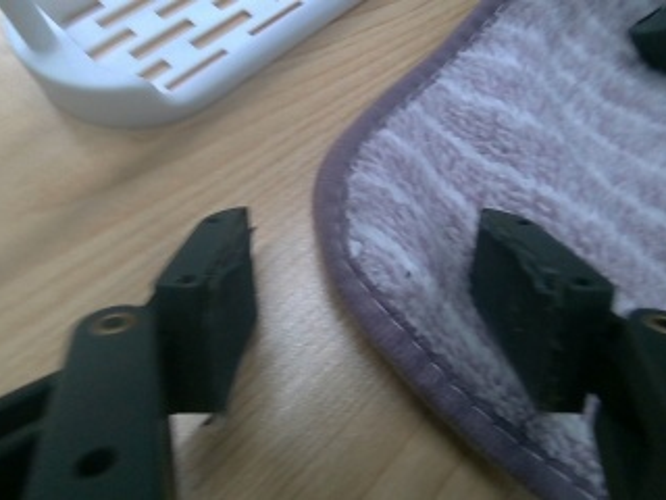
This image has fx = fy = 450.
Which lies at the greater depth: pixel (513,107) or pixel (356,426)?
pixel (513,107)
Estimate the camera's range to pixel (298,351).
10.4cm
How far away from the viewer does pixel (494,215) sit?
8.7cm
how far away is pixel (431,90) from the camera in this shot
13.4cm
